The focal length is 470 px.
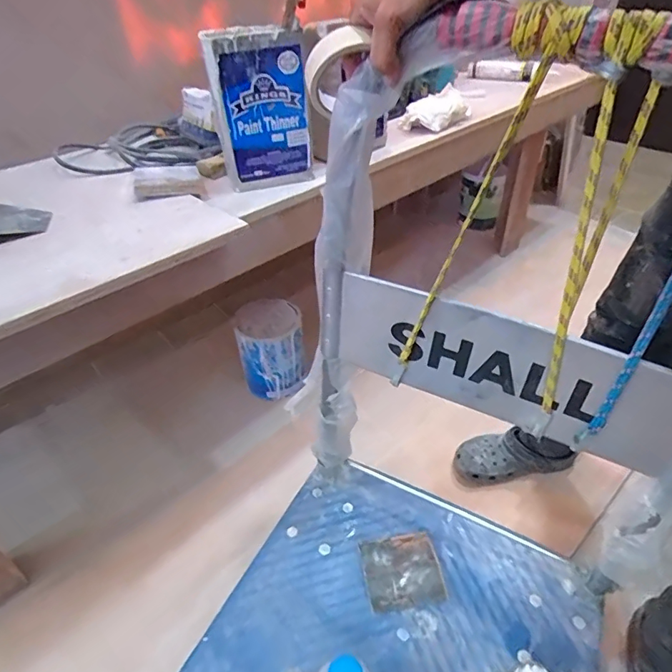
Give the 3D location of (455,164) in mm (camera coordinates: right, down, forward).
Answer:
(306, -437, 1200)

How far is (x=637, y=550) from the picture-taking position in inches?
21.82

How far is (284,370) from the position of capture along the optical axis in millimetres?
1188

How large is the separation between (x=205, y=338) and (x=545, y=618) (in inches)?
43.86

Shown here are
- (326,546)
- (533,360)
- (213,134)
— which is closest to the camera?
(533,360)

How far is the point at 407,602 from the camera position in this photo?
0.678m

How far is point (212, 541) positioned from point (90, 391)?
2.163 feet

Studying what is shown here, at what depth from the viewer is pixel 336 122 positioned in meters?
0.486

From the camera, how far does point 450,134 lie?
1120mm

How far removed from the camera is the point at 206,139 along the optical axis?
41.58 inches

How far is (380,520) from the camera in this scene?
2.549 ft

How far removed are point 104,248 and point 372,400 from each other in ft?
2.242

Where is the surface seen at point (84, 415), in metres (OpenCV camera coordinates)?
(-0.703, 0.222, 1.311)

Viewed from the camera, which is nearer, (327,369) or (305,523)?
(327,369)

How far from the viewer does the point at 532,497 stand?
96.1 cm

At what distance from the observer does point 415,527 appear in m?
0.768

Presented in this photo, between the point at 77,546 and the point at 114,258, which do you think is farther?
the point at 77,546

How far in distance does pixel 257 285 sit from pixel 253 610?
1.265 meters

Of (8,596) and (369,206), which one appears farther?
(8,596)

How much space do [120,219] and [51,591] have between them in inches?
26.66

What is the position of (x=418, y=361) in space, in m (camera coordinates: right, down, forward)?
(0.103, 0.032, 0.584)

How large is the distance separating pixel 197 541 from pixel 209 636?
28.5 cm

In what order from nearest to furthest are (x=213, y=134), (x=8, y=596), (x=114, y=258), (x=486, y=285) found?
(x=114, y=258)
(x=8, y=596)
(x=213, y=134)
(x=486, y=285)
